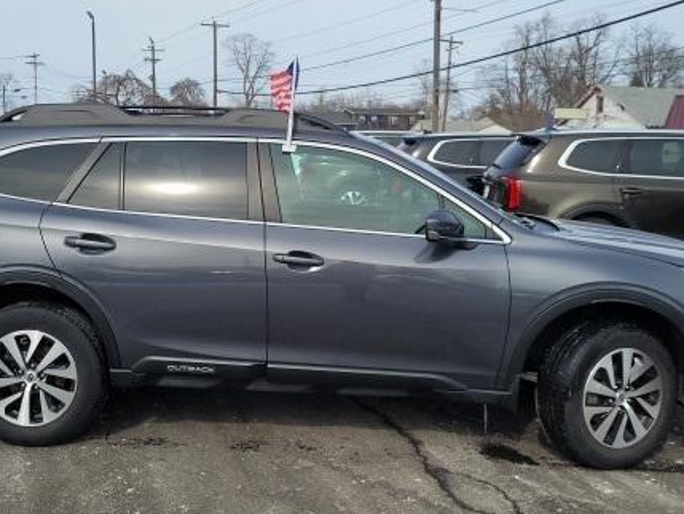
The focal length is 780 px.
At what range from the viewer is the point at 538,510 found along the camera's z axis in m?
3.71

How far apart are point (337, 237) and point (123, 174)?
121 centimetres

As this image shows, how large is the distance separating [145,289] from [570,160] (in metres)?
5.80

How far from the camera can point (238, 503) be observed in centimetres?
365

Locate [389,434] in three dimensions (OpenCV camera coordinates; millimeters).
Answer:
(269, 1008, 4531)

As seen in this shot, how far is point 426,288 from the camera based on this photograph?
157 inches

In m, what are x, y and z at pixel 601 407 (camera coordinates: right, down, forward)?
(1.32, 0.77, 4.11)

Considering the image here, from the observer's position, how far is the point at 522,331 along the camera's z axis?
159 inches

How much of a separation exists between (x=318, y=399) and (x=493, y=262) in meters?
1.60

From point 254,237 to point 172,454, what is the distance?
4.02 ft

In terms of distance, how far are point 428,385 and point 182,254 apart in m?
1.44

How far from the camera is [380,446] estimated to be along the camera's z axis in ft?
14.3

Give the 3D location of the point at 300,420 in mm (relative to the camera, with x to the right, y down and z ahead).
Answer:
(-247, 961, 4670)

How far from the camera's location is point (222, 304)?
13.2ft

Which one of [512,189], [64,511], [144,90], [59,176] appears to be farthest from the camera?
[144,90]

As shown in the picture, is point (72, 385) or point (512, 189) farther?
point (512, 189)

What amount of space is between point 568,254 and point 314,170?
139 cm

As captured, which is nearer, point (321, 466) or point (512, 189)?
point (321, 466)

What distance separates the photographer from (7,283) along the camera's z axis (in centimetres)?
400

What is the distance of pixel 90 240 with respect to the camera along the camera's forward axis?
13.2 ft

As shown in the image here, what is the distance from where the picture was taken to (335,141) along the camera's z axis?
423 cm

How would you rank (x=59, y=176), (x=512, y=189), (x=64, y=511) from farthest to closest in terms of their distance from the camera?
(x=512, y=189) > (x=59, y=176) > (x=64, y=511)

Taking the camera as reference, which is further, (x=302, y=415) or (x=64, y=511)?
(x=302, y=415)
